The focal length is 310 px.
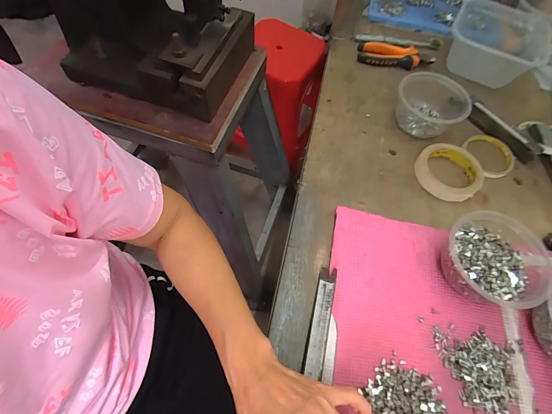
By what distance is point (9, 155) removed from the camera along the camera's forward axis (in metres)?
0.182

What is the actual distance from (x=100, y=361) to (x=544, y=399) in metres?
0.488

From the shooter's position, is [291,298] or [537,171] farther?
[537,171]

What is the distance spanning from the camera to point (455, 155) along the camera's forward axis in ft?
1.633

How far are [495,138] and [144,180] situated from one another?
1.838 ft

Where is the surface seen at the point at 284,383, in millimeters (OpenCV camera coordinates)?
(8, 163, 284)

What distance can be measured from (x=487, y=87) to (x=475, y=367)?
550 millimetres

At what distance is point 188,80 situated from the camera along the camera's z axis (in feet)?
1.638

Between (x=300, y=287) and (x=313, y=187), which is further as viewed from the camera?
(x=313, y=187)

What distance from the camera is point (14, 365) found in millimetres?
220

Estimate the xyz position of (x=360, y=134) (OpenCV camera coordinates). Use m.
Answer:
(0.144, -0.124, 0.524)

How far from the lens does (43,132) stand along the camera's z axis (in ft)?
0.680

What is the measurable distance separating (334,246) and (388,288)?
84mm

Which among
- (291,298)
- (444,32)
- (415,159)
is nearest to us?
(291,298)

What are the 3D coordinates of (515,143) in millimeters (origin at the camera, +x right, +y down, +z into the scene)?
(402, -106, 517)

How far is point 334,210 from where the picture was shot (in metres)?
0.443

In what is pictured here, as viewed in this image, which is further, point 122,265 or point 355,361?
point 122,265

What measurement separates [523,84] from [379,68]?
29.5cm

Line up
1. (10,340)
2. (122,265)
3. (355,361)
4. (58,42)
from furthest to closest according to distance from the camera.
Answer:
(58,42), (122,265), (355,361), (10,340)

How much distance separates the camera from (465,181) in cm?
49.8

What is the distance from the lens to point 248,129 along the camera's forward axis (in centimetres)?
90.8

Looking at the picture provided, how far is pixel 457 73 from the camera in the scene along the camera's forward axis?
62.9 cm

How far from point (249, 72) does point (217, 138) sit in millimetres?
177
